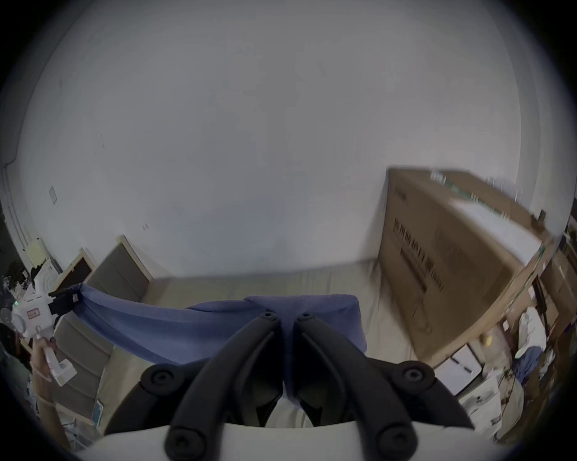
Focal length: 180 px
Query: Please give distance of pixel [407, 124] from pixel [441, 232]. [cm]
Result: About 46.0 cm.
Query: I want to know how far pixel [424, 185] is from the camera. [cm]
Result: It's about 45.5 cm away.
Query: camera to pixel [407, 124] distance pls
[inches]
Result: Estimated at 20.5 in.
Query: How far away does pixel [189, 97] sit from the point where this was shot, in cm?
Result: Looks like 47.1 cm.
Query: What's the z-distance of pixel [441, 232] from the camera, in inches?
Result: Roughly 14.5 in.
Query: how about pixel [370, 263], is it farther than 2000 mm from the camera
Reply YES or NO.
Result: NO.
